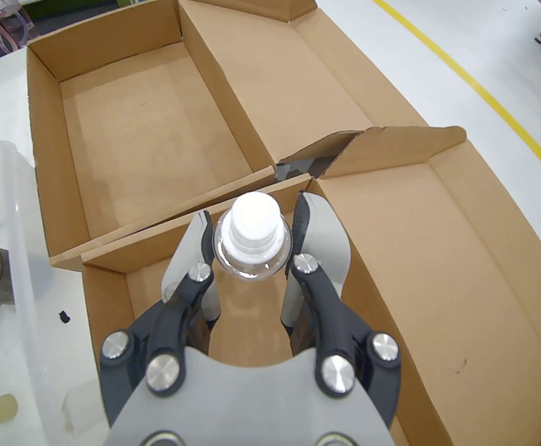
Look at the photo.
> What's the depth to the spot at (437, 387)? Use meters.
0.171 meters
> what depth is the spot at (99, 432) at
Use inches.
6.1 inches
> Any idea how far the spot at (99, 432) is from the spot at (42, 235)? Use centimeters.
15.9 centimeters
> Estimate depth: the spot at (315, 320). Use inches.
2.9 inches
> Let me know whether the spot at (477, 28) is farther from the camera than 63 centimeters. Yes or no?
Yes
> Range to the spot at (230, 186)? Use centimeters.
20.7 centimeters
